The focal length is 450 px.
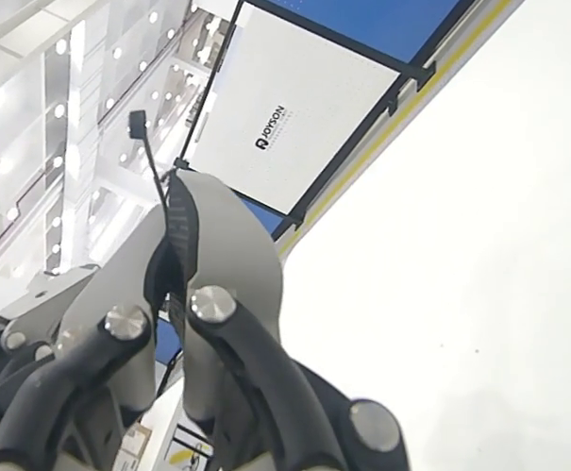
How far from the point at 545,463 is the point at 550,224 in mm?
117

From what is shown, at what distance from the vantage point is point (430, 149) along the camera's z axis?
1.420 ft

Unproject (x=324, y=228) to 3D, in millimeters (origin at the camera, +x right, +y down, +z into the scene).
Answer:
(48, -11, 626)

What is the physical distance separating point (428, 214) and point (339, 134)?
2548 mm

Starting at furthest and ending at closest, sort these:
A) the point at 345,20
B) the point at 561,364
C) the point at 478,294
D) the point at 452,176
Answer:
1. the point at 345,20
2. the point at 452,176
3. the point at 478,294
4. the point at 561,364

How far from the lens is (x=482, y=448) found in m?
0.230

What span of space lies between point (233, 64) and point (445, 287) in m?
2.537

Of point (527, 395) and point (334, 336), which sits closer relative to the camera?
point (527, 395)

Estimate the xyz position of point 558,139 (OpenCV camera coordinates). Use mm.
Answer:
(148, -56, 287)

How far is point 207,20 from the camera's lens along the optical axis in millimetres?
9987

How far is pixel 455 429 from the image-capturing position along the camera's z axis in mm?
249

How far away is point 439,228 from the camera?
1.163 feet

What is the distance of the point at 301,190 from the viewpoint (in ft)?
10.502

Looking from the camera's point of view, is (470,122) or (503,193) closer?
(503,193)

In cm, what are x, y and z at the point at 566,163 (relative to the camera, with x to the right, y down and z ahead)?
(14.4, -4.0, 27.2)

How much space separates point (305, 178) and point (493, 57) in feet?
8.897

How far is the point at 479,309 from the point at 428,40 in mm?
2460

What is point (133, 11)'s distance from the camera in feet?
29.350

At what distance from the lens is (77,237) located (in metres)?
8.724

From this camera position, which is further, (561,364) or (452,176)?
(452,176)

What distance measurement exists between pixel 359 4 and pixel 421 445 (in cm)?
243.4

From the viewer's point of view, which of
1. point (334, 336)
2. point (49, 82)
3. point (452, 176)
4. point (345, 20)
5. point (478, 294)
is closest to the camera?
point (478, 294)

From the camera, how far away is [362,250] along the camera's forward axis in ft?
1.524
